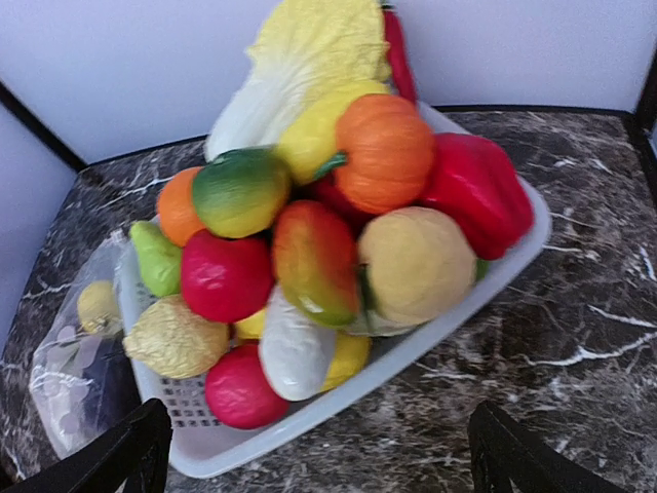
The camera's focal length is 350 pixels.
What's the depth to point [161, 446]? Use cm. 8.6 cm.
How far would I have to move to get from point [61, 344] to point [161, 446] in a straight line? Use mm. 349 mm.
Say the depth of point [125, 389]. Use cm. 33.4 cm.
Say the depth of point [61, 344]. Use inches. 12.7 in.
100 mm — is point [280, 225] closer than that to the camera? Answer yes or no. No.
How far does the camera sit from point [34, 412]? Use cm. 41.9 cm.
